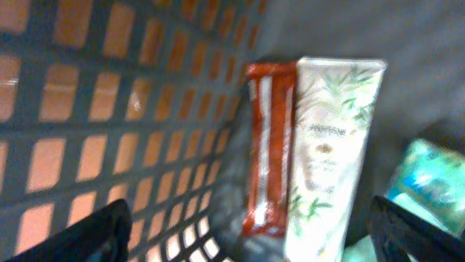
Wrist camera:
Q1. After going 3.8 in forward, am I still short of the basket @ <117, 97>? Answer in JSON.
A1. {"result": false}

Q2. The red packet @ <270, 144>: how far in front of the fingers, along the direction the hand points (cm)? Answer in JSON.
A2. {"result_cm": 14.2}

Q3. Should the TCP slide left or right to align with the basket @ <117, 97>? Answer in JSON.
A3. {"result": "left"}

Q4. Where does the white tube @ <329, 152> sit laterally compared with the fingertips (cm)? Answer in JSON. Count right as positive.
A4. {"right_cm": 6.8}

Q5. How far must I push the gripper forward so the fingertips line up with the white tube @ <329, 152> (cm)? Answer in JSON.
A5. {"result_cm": 11.7}

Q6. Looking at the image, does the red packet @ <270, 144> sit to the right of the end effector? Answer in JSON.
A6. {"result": true}

